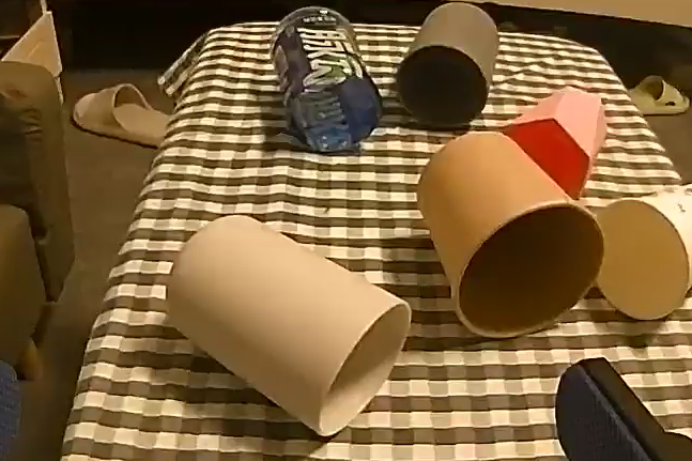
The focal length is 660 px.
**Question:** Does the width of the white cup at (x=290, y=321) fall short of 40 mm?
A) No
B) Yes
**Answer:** A)

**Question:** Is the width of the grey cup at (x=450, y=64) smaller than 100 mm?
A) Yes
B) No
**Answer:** A)

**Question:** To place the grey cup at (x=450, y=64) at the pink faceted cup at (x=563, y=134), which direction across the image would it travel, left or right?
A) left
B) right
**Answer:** B)

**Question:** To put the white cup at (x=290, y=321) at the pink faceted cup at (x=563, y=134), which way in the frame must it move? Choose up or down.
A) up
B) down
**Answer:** A)

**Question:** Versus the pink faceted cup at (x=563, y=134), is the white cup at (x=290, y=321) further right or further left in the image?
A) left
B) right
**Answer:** A)

